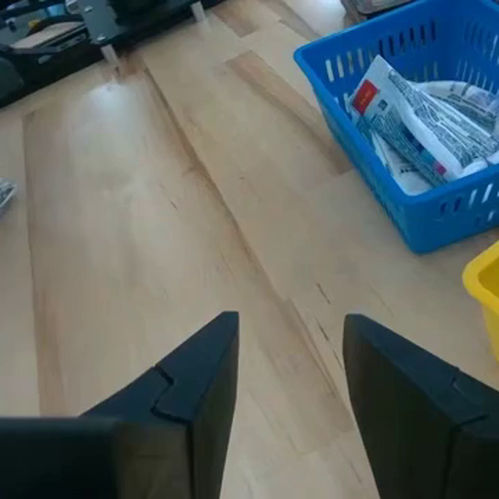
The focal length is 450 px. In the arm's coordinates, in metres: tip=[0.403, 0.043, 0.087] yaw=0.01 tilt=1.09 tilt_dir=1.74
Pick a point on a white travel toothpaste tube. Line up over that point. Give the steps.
White travel toothpaste tube: at (471, 99)
Where the gripper would land: (353, 451)
Gap right in the image ≈ 0.094 m
Gap up in the image ≈ 0.173 m
Image right, in the arm's axes = (cos(yaw), sin(yaw)) = (cos(0.01), sin(0.01)) = (1.000, 0.010)
Image up, in the arm's axes = (-sin(yaw), cos(yaw)) = (-0.010, 1.000)
Move = gap right · image right + gap up · image up = 0.094 · (1.000, 0.010) + 0.173 · (-0.010, 1.000) = (0.092, 0.174) m
Target = tip + move = (0.403, 0.043) + (0.092, 0.174) = (0.495, 0.217) m
Length of the move = √(0.092² + 0.174²) = 0.197 m
Already lined up (within 0.02 m)? 0.197 ≥ 0.02, so no
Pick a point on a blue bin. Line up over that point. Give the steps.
Blue bin: at (462, 40)
Where the gripper would land: (353, 451)
Gap right in the image ≈ 0.100 m
Gap up in the image ≈ 0.214 m
Image right, in the arm's axes = (cos(yaw), sin(yaw)) = (cos(0.01), sin(0.01)) = (1.000, 0.010)
Image up, in the arm's axes = (-sin(yaw), cos(yaw)) = (-0.010, 1.000)
Move = gap right · image right + gap up · image up = 0.100 · (1.000, 0.010) + 0.214 · (-0.010, 1.000) = (0.098, 0.215) m
Target = tip + move = (0.403, 0.043) + (0.098, 0.215) = (0.501, 0.258) m
Length of the move = √(0.098² + 0.215²) = 0.236 m
Already lined up (within 0.02 m)? 0.236 ≥ 0.02, so no
